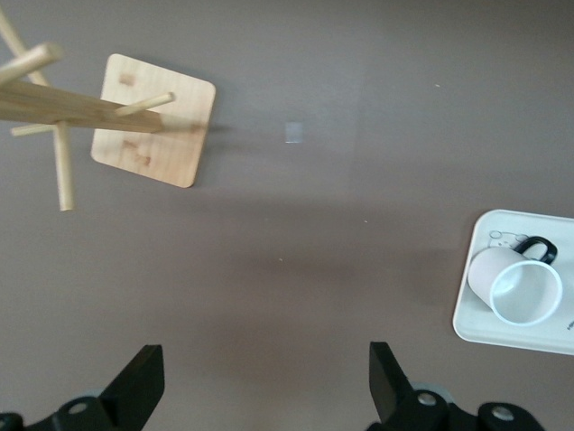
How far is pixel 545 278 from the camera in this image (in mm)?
479

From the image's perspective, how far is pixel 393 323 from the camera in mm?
569

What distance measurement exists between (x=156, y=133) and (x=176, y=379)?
1.378 feet

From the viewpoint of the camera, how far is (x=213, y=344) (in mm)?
593

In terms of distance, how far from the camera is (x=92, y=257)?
0.574 meters

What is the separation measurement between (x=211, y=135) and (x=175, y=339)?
1.139ft

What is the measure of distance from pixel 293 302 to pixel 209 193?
22.0 centimetres

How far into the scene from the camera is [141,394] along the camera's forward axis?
0.128 meters

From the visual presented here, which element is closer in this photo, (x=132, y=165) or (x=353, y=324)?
(x=132, y=165)

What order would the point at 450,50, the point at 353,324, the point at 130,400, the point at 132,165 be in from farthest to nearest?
1. the point at 353,324
2. the point at 132,165
3. the point at 450,50
4. the point at 130,400

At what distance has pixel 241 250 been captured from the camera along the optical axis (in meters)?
0.559

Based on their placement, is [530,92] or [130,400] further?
[530,92]

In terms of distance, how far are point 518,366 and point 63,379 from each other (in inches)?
31.10

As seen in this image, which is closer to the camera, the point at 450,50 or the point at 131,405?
the point at 131,405

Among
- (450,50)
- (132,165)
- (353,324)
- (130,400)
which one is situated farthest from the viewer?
(353,324)

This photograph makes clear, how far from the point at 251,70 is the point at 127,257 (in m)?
0.355

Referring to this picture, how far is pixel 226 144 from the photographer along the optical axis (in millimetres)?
529

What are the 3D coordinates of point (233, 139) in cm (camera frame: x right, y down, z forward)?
(-8.1, -11.4, 52.7)

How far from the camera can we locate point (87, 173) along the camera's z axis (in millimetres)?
549

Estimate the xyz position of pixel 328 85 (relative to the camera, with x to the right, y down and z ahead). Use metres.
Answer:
(0.059, -0.188, 0.506)

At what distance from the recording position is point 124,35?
506mm

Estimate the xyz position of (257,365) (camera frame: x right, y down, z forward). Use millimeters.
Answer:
(-50, 257, 596)

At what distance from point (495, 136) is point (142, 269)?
0.584 m
